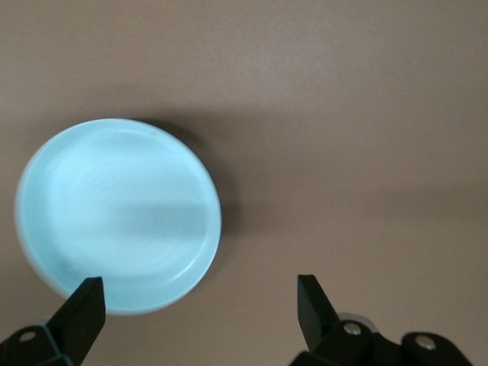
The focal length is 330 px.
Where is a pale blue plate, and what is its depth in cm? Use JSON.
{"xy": [118, 206], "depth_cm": 31.0}
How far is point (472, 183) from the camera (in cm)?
29.6
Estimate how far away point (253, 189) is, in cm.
30.3
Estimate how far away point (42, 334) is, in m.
0.105
